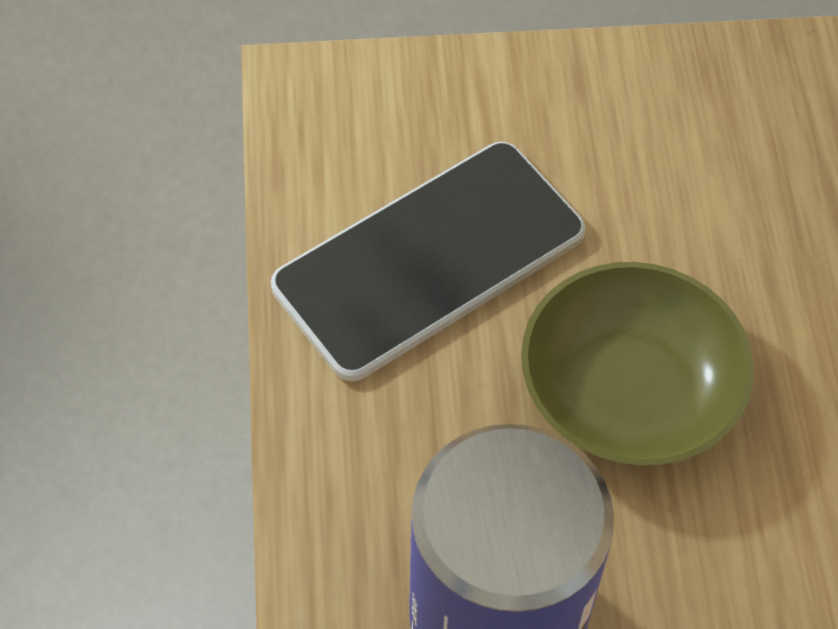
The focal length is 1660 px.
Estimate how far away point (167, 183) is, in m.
1.868
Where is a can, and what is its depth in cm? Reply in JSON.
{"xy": [508, 533], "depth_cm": 59.8}
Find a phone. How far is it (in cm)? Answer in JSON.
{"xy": [426, 259], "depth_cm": 77.8}
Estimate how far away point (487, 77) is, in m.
0.845
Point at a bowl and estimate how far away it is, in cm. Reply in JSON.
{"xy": [637, 363], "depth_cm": 75.6}
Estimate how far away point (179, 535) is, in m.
1.650
